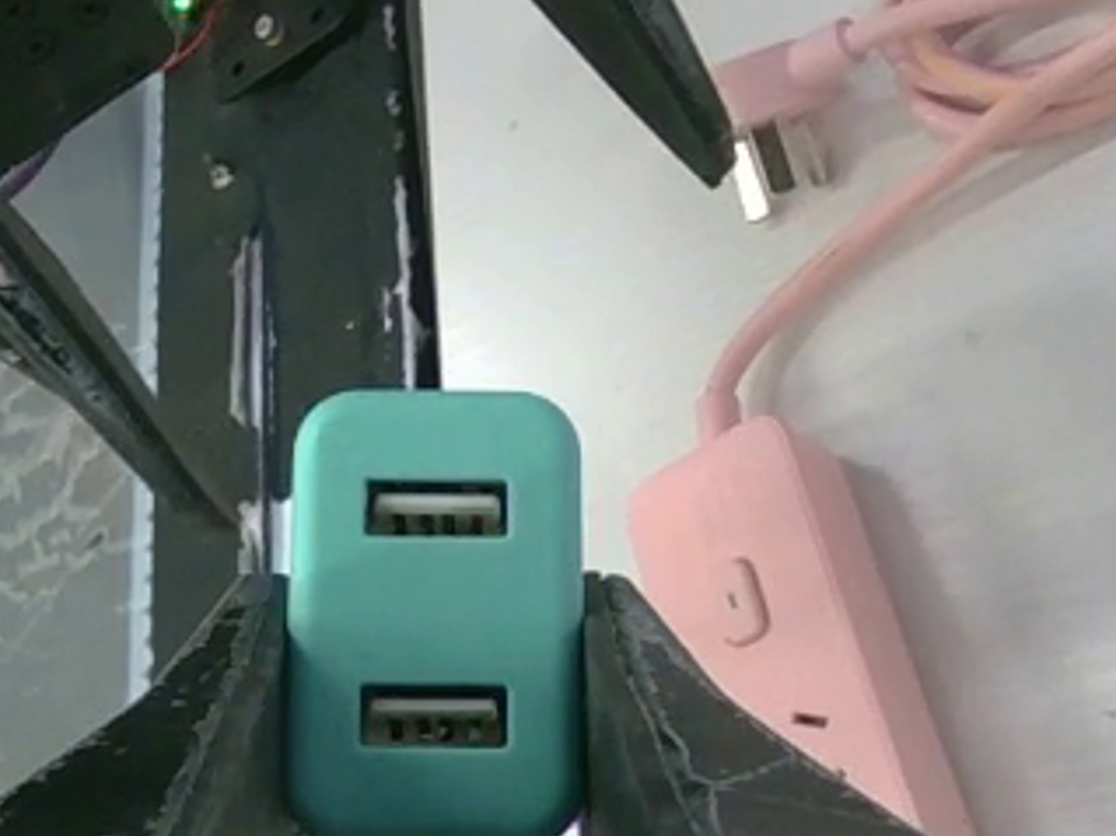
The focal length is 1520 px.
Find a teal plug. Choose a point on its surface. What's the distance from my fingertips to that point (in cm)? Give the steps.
Where the fingertips would meet: at (437, 602), depth ≈ 15.0 cm
Teal plug: at (435, 512), depth ≈ 13.1 cm
Ahead = object depth − fingertip depth = 13.1 − 15.0 = -1.9 cm
Right of the fingertips ≈ 0.0 cm
Down from the fingertips ≈ -1.0 cm
Straight-line distance = √(ahead² + right² + down²) = √((-1.9)² + 0.0² + (-1.0)²) = 2.1 cm
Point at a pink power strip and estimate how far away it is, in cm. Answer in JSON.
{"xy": [743, 522], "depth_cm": 31.8}
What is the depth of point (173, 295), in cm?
53.0
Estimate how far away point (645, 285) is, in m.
0.393
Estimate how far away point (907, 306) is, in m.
0.339
